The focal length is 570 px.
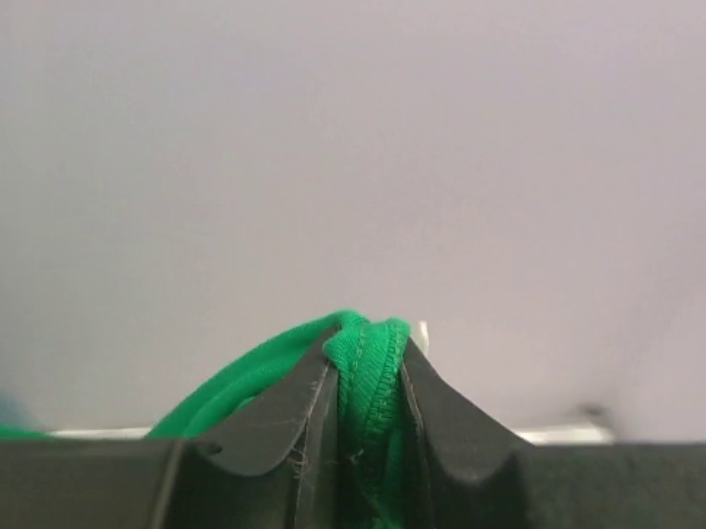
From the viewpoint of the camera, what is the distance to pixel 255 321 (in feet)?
1.93

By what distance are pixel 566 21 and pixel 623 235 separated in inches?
11.55

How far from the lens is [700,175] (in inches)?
24.22

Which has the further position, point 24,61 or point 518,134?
point 518,134

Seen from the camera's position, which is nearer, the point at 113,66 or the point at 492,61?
the point at 113,66

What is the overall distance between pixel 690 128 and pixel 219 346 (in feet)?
1.74

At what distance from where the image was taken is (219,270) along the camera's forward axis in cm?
53.4

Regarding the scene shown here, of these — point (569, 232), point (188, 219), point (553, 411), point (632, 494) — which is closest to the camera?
point (632, 494)

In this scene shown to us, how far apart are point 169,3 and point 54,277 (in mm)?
255

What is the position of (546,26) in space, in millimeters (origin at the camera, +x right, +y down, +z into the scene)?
(154, -189, 451)

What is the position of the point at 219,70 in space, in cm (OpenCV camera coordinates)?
(-9.5, -13.8, 41.2)

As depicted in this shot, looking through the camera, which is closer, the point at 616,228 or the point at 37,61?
the point at 37,61

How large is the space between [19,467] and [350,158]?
0.47 meters

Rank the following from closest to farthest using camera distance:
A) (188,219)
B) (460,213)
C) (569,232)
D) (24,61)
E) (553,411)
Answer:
(24,61) < (188,219) < (460,213) < (569,232) < (553,411)

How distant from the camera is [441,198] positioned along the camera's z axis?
0.54 meters

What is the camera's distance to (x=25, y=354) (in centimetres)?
54.2

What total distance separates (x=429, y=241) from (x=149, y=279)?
0.27m

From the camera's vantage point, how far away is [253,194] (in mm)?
488

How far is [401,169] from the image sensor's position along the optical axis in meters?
0.51

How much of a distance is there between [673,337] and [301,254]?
1.918 feet

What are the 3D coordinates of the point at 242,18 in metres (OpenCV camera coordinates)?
(-0.074, -0.167, 0.392)

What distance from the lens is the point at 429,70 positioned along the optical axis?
0.45m

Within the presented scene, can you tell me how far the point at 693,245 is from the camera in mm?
700
